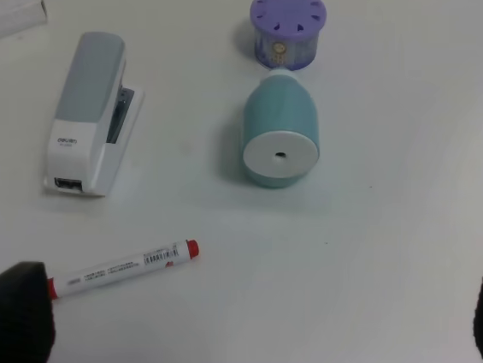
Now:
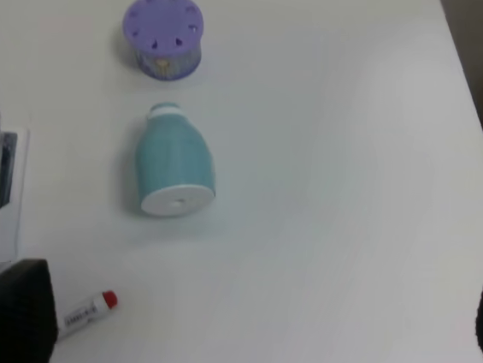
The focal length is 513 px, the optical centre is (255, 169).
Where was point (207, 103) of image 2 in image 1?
[315, 94]
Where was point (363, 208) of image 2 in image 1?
[473, 214]
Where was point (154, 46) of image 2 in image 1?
[276, 28]
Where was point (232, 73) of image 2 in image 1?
[345, 73]
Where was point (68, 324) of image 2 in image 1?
[147, 262]
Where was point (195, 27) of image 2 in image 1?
[317, 18]
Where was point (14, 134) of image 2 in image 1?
[132, 92]
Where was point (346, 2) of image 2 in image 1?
[468, 30]
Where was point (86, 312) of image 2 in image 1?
[167, 253]
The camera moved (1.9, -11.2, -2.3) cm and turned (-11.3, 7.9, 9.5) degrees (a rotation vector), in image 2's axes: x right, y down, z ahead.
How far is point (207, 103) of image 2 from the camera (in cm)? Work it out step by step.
Match in image 1: (315, 94)
Lens distortion: small
Without the rotation = (315, 94) rotated by (11.3, -7.9, -9.5) degrees = (223, -16)
Shift in y = -16 - 103 = -119 px
Pixels from centre = -16 - 169 = -185 px
Depth = (focal length * move down - pixels from centre * move ahead) / shift = (513 * (-11.2) - (-185) * (-2.3)) / (-119) = (-5745.6 - 425.5) / (-119) = -6171.1 / (-119) = 51.9 cm
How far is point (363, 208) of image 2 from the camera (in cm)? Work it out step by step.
Match in image 1: (473, 214)
Lens distortion: small
Without the rotation = (473, 214) rotated by (11.3, -7.9, -9.5) degrees = (391, 83)
Shift in y = 83 - 208 = -125 px
Pixels from centre = 83 - 169 = -86 px
Depth = (focal length * move down - pixels from centre * move ahead) / shift = (513 * (-11.2) - (-86) * (-2.3)) / (-125) = (-5745.6 - 197.8) / (-125) = -5943.4 / (-125) = 47.5 cm
